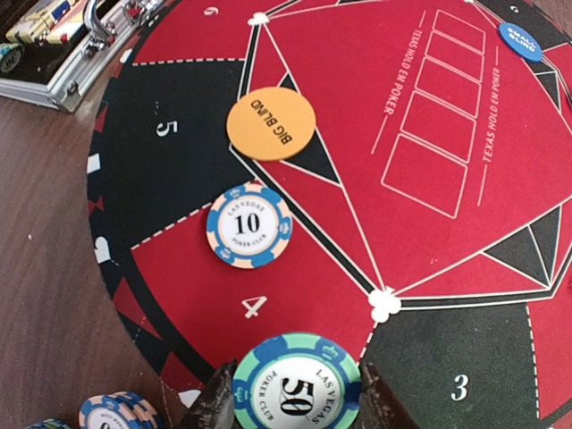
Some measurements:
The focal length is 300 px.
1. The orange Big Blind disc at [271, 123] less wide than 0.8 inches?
No.
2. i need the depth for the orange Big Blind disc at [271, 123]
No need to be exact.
Around 6 inches.
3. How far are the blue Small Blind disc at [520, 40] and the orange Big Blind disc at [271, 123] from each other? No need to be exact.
Around 10 inches.
